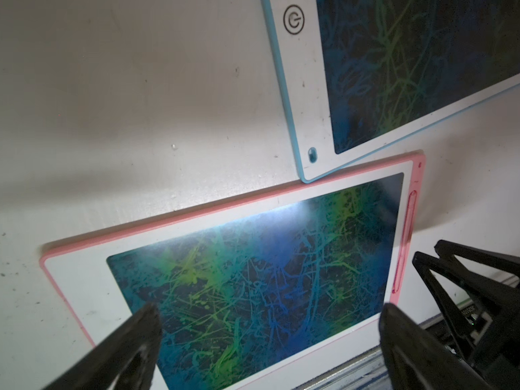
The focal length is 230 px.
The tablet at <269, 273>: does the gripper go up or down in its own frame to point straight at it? down
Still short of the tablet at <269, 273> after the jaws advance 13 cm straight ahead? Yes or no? no
